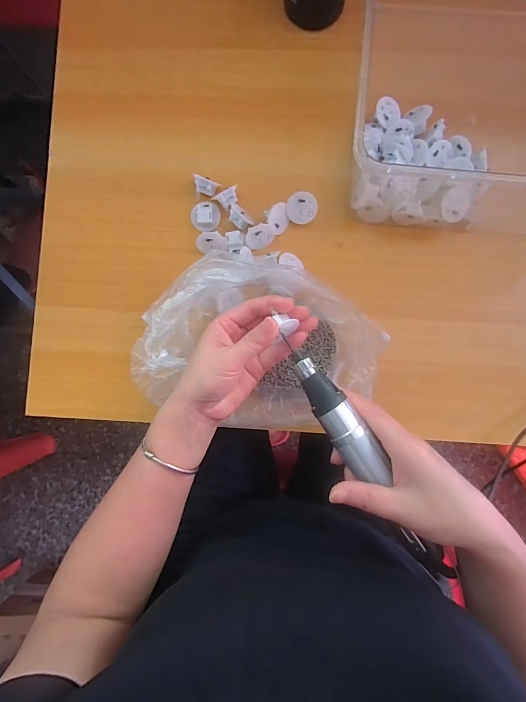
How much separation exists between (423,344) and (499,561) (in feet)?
0.708

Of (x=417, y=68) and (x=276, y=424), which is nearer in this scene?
(x=276, y=424)

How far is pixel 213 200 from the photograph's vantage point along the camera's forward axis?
0.400m

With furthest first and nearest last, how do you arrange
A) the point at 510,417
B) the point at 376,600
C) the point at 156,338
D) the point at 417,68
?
1. the point at 417,68
2. the point at 510,417
3. the point at 156,338
4. the point at 376,600

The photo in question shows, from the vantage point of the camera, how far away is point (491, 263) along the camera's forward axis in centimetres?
40.6

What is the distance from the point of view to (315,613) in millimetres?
216

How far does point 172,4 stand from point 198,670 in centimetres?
66.1

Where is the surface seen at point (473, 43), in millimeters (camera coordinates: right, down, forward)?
(278, -405, 475)

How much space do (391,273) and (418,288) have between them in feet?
0.110

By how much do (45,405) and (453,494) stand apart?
40.9cm

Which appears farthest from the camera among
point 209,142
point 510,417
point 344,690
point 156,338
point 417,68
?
point 417,68

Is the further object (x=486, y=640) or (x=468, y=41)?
(x=468, y=41)

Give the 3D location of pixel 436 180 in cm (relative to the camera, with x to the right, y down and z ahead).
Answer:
(18.5, -18.2, 38.6)

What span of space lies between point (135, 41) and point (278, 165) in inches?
9.32

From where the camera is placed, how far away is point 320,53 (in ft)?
1.412

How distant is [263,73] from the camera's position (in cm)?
43.8

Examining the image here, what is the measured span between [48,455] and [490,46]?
3.805 ft

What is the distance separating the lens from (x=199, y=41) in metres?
0.446

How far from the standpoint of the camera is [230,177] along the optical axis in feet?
1.408

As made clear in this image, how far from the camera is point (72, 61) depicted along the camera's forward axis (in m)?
0.431

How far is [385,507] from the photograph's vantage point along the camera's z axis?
261mm

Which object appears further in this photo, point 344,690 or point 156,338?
point 156,338

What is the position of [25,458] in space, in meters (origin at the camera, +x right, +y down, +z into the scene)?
(-0.595, 0.268, 0.902)
